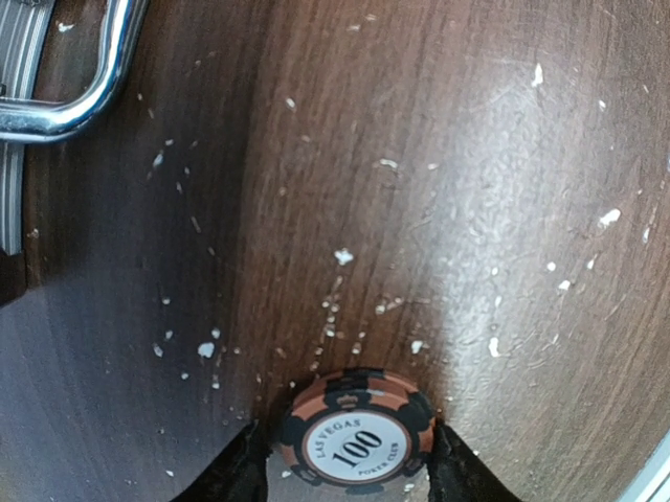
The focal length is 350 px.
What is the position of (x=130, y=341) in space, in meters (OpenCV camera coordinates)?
(-0.061, 0.023, 0.087)

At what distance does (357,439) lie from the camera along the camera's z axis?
0.081 m

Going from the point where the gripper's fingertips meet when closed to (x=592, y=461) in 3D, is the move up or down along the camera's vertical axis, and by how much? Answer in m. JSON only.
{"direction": "down", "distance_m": 0.025}

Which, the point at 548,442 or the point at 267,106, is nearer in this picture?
the point at 267,106

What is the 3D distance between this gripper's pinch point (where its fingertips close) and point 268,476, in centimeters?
3.2

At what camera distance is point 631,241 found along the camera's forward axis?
76mm

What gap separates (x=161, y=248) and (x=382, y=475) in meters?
0.083

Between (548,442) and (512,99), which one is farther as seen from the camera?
(548,442)

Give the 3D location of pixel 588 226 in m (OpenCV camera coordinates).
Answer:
(0.063, -0.009, 0.076)

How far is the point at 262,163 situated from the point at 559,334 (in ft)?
0.290

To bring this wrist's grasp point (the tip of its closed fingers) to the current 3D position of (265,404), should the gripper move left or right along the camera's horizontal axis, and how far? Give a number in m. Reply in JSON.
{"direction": "left", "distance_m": 0.023}

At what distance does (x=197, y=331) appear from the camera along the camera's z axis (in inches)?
3.35

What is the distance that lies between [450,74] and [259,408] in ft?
0.320

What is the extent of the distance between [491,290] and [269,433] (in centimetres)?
7.3

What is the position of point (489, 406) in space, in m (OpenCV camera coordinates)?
(0.042, 0.042, 0.090)

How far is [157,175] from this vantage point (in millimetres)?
74

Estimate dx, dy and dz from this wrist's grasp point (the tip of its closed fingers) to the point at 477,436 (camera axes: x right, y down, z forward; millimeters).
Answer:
(40, 0, 0)

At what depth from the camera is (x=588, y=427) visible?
94 mm

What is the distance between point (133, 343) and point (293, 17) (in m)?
0.094

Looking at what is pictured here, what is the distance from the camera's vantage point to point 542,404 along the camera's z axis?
0.090 m

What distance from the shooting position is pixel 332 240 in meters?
0.078

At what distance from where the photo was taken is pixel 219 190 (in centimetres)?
7.5

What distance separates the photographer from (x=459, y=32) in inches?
2.55

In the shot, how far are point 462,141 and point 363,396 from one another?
6.2 centimetres

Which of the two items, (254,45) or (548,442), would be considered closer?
(254,45)
